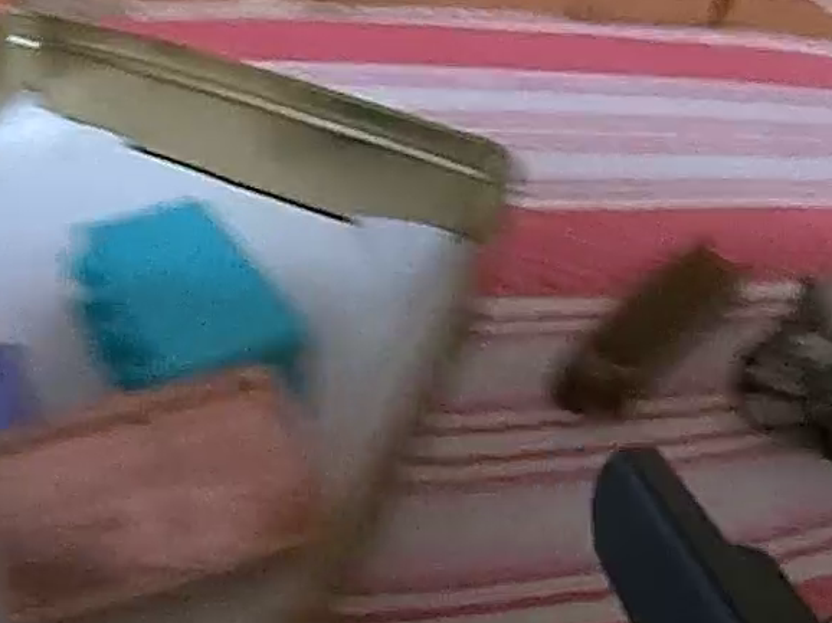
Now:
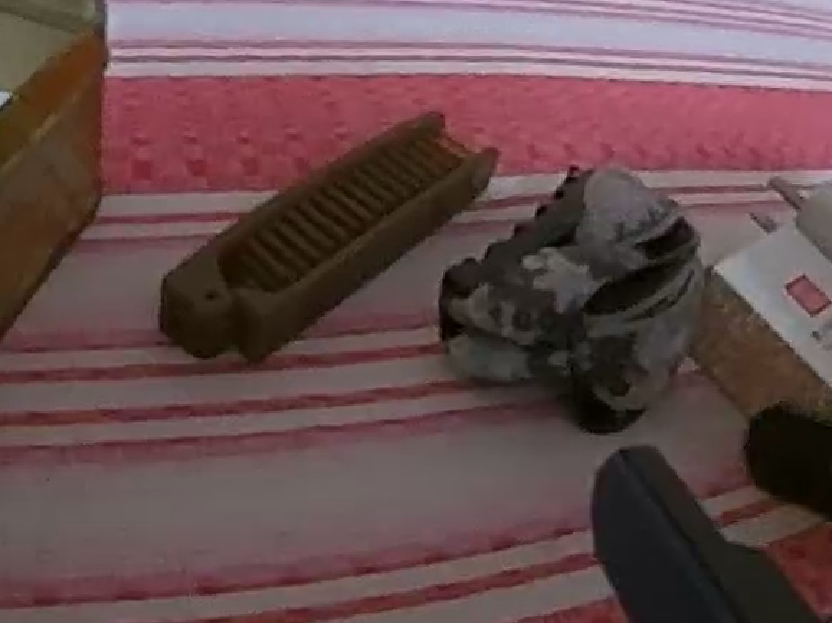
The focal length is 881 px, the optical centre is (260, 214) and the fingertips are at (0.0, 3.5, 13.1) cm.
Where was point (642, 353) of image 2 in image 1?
out of view
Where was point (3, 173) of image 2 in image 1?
[467, 290]
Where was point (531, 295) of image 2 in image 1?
[802, 362]
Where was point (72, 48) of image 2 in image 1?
[487, 194]
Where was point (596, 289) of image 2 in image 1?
out of view
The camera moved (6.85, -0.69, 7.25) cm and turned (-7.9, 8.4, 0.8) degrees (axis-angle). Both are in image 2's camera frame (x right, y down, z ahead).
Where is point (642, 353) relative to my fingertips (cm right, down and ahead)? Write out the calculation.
Match in image 1: out of view, so can't triangulate
Estimated depth ~ 16.3 cm
Right of the camera ~ 7.6 cm
Down from the camera ~ 2.8 cm
From the fingertips = (right, down, depth) - fingertips = (7.6, 2.8, 16.3) - (0.0, 3.5, 13.1) = (7.6, -0.7, 3.2) cm
Between the fingers? no
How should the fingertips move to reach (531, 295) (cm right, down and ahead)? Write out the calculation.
Match in image 1: (802, 362)
Lens distortion: too large to triangulate
Estimated depth ~ 16.6 cm
Right of the camera ~ 5.3 cm
Down from the camera ~ 1.6 cm
From the fingertips = (right, down, depth) - fingertips = (5.3, 1.6, 16.6) - (0.0, 3.5, 13.1) = (5.3, -1.9, 3.5) cm
Between the fingers? no
